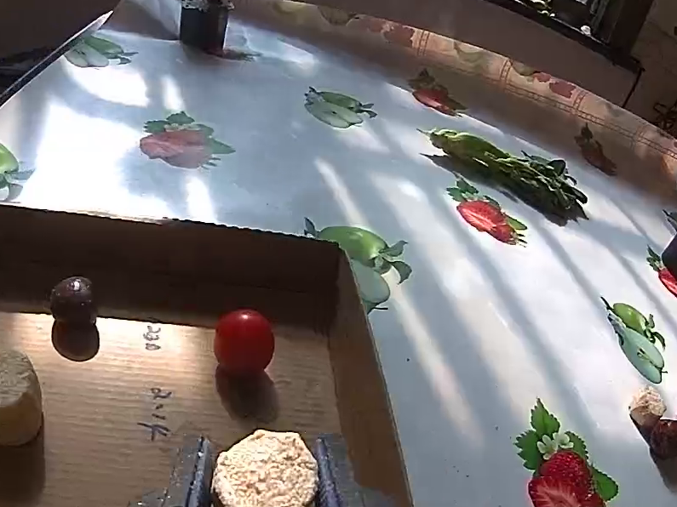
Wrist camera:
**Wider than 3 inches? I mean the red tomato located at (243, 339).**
No.

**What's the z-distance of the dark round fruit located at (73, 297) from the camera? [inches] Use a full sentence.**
Relative to the camera, the dark round fruit located at (73, 297) sits at a depth of 9.6 inches.

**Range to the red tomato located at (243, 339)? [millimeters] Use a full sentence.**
The red tomato located at (243, 339) has a depth from the camera of 239 millimeters.

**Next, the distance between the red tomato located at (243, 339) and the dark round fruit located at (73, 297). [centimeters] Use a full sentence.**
The estimated distance from the dark round fruit located at (73, 297) to the red tomato located at (243, 339) is 8.6 centimeters.

